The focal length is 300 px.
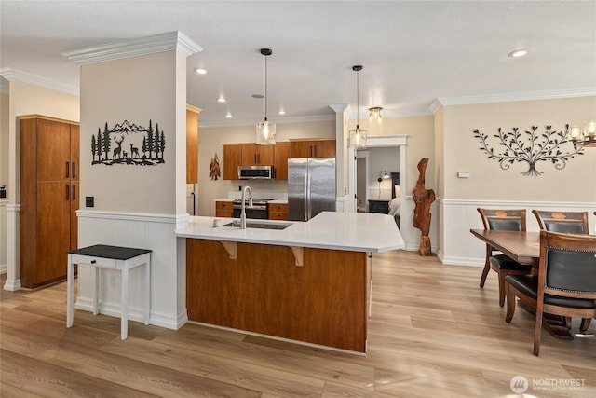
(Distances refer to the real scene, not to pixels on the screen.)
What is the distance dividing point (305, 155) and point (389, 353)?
3.74 meters

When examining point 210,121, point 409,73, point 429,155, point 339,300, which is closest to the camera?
point 339,300

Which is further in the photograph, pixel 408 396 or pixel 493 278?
pixel 493 278

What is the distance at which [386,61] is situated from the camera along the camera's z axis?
321 centimetres

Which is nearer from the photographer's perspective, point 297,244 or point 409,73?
point 297,244

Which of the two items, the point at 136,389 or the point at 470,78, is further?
the point at 470,78

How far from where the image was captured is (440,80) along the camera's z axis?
12.6ft

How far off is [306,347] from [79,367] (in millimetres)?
1597

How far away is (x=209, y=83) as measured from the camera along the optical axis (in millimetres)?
3945

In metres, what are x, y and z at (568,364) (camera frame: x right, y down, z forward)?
(1.91, 1.17, 2.12)

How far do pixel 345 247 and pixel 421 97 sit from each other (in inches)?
138

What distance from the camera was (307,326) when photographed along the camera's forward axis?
2.37 meters

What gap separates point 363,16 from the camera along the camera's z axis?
231cm

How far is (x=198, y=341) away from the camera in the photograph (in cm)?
241

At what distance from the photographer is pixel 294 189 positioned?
534cm

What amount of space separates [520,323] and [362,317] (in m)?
1.64

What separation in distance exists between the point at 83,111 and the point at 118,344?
219 centimetres

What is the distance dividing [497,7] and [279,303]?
2787 millimetres

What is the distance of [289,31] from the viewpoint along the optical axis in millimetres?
2539

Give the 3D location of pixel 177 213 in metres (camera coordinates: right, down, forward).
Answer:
(-1.06, 0.13, 2.63)

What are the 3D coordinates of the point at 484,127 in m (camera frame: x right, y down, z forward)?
(2.84, -1.09, 4.57)

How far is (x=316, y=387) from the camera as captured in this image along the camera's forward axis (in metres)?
1.88

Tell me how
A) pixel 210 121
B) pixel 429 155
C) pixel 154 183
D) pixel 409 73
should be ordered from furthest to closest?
1. pixel 210 121
2. pixel 429 155
3. pixel 409 73
4. pixel 154 183
